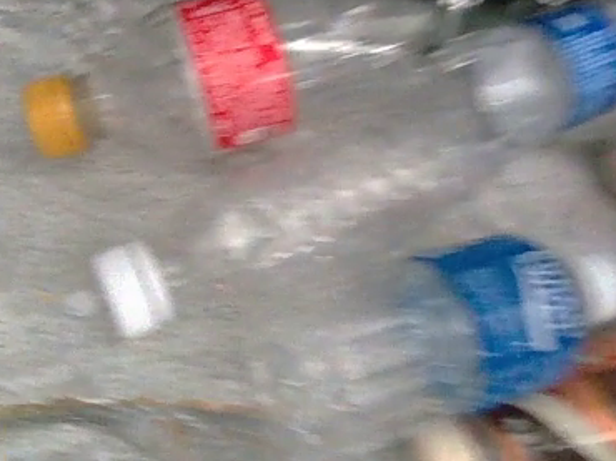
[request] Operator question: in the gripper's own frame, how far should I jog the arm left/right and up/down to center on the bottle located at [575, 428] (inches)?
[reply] 4.1 inches right, 5.2 inches down.
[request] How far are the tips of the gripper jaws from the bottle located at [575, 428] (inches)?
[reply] Roughly 8.0 inches.
